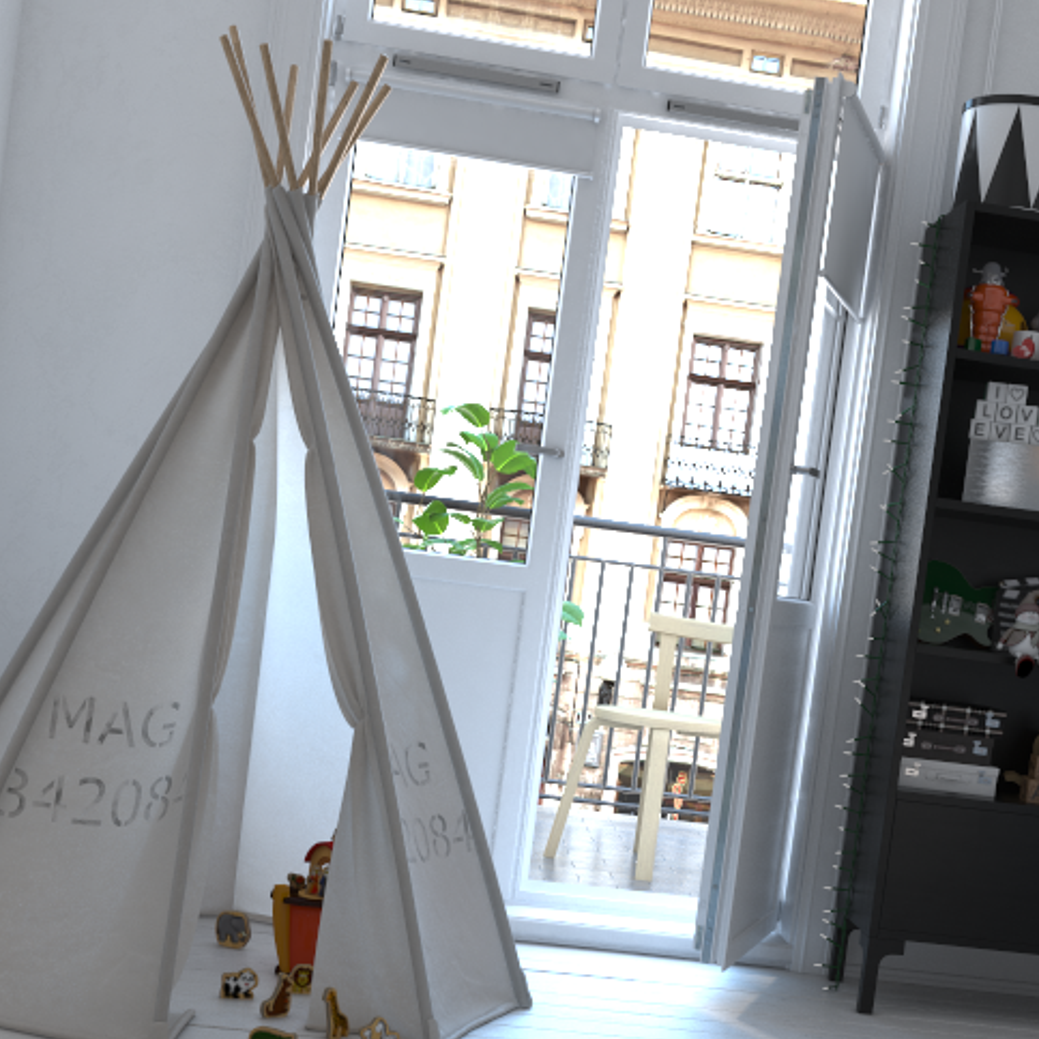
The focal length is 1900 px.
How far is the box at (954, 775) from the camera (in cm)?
410.6
